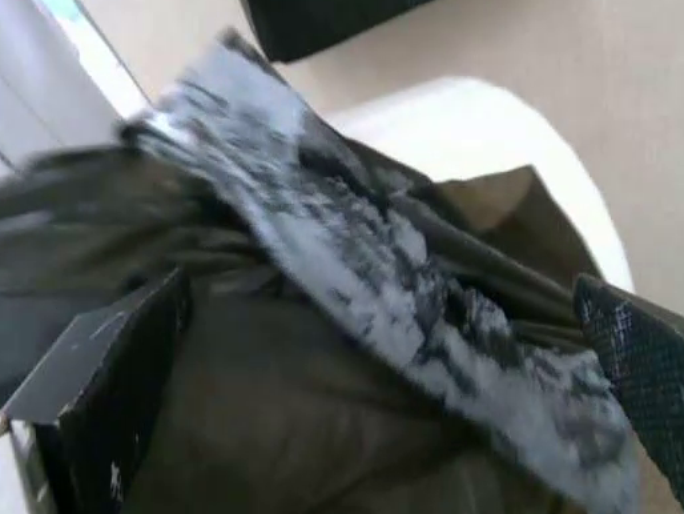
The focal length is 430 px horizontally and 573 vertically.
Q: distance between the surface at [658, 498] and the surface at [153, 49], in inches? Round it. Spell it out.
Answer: Thirty-one inches
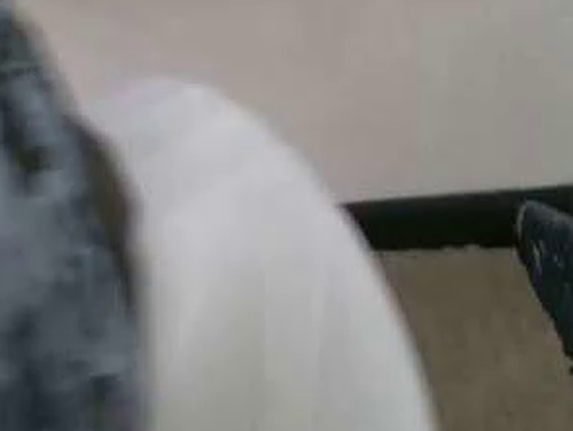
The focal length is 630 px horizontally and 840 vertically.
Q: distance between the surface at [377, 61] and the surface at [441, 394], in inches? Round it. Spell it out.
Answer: Nine inches
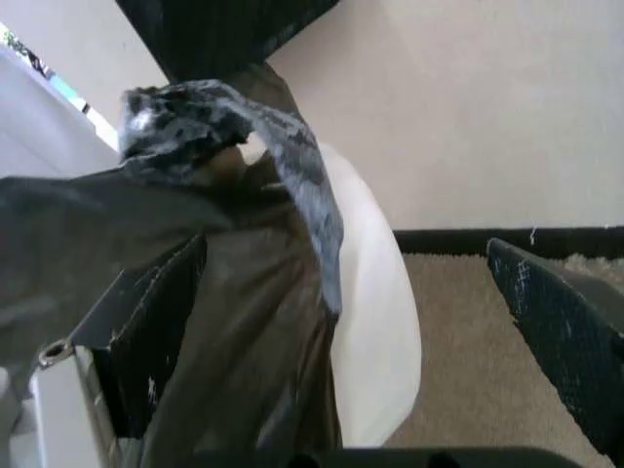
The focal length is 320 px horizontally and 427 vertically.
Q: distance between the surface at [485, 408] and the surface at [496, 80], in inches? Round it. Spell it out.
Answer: Thirteen inches
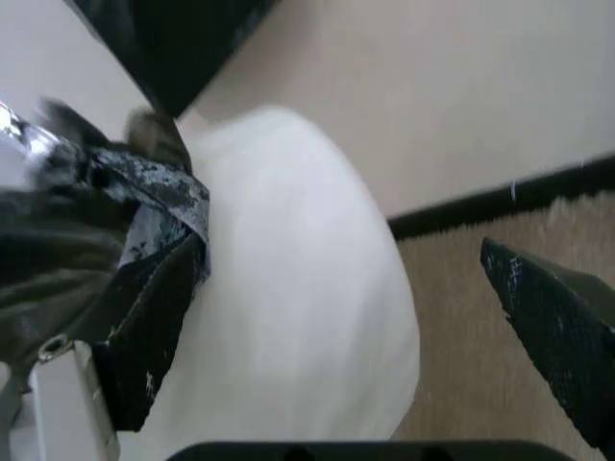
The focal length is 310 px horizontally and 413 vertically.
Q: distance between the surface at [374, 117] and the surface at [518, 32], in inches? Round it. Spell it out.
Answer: Seven inches
